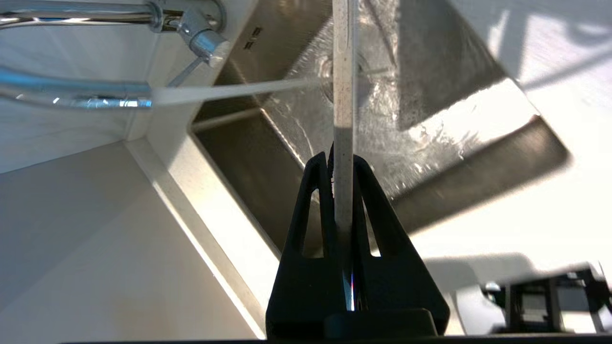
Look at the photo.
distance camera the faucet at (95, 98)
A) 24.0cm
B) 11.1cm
A

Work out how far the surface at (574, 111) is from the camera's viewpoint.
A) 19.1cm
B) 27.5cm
B

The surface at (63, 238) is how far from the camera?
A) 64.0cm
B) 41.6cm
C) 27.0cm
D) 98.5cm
A

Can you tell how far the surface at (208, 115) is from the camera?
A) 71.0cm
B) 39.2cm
A

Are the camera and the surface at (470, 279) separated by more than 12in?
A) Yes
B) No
A

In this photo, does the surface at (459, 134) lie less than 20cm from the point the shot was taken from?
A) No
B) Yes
A

